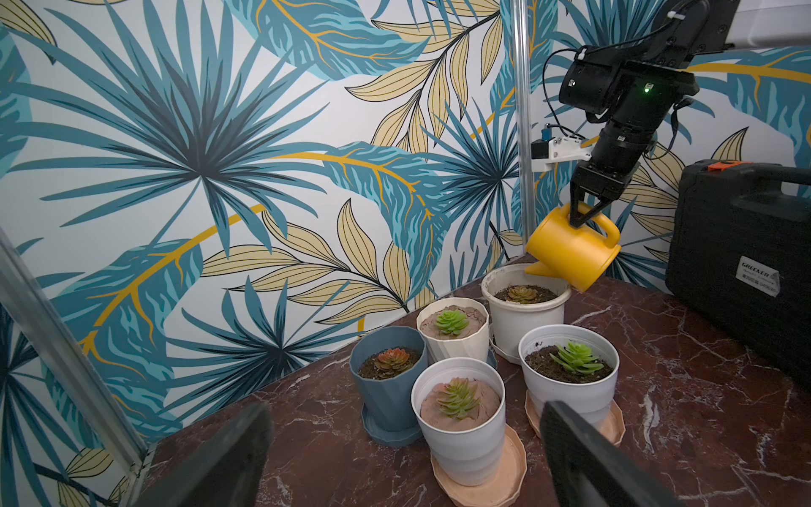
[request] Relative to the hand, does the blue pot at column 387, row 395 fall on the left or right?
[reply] Left, I think.
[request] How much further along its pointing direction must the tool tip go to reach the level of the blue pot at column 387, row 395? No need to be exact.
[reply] 24 cm.
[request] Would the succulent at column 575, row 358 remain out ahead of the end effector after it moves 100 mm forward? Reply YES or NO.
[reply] YES.
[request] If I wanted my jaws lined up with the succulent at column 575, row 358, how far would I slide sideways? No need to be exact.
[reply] Best guess: 25 cm right.
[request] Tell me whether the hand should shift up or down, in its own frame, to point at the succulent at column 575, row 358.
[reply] You'd move down.
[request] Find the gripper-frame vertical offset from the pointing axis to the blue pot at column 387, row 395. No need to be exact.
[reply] The gripper should go 30 cm down.
